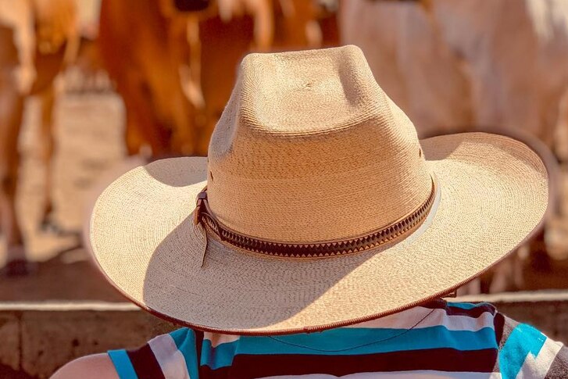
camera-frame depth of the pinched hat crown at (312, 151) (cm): 104
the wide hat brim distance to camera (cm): 105
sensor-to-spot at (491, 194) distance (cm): 116
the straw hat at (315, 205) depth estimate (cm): 106
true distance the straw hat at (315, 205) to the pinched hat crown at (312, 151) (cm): 5
